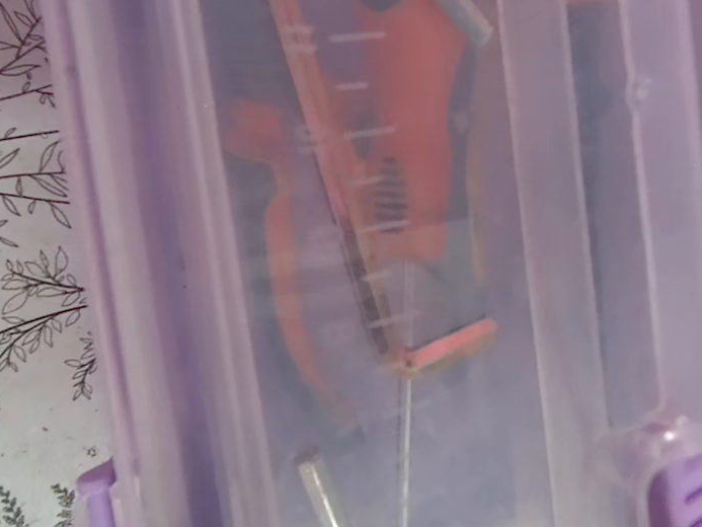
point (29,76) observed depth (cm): 18.4
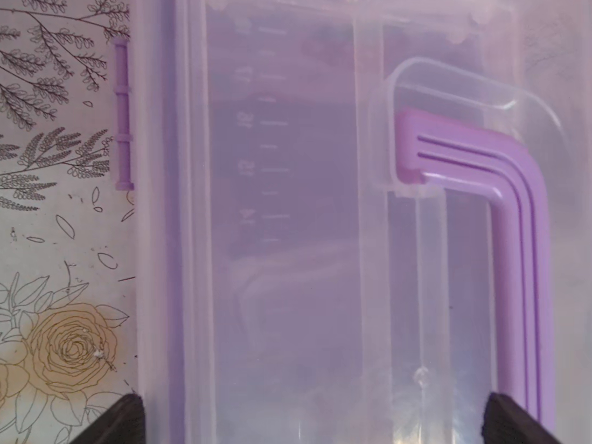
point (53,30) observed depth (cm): 18.7
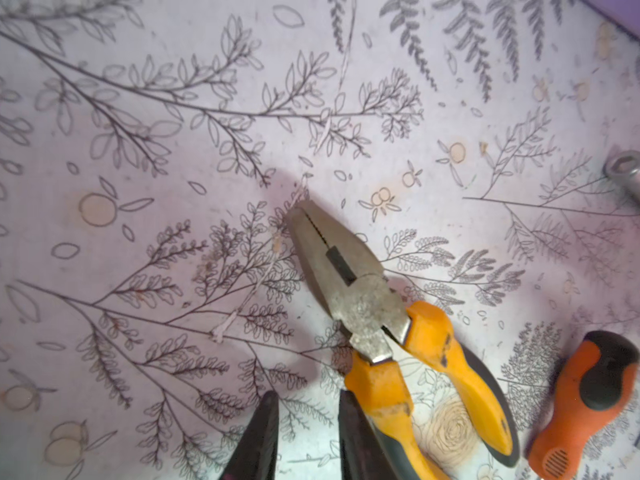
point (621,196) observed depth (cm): 16.8
